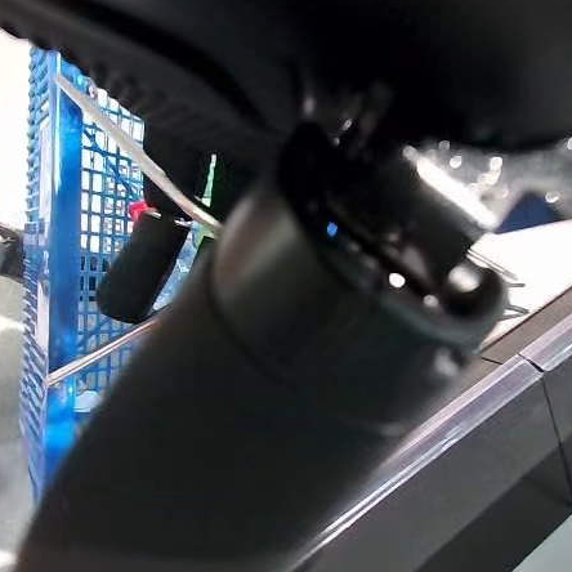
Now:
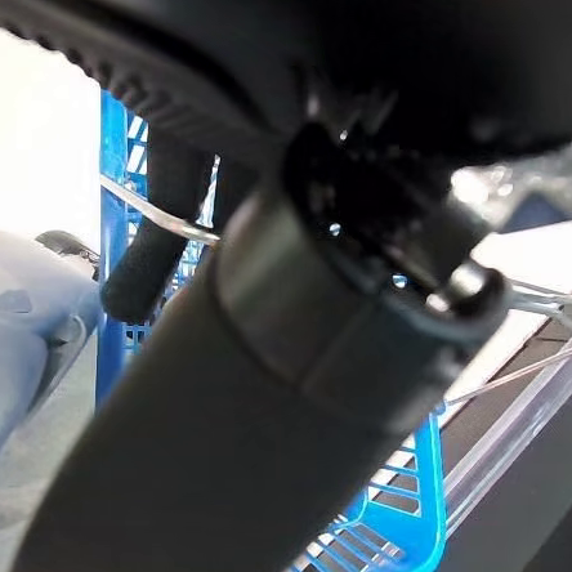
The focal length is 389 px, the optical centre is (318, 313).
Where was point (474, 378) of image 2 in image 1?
hidden
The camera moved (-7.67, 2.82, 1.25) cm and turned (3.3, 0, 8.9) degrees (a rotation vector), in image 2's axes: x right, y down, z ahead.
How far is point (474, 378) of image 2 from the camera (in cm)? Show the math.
Same point in image 1: hidden, so can't triangulate
Estimated depth ≈ 58.9 cm
